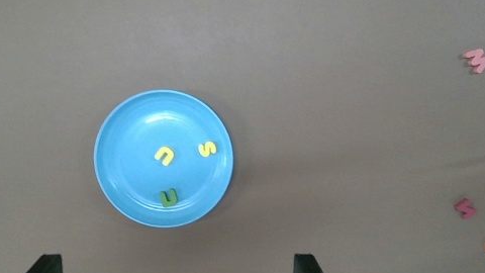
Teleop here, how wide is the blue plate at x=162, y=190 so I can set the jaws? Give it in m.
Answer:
approximately 0.197 meters
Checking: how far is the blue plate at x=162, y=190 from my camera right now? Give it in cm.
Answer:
approximately 57.4 centimeters
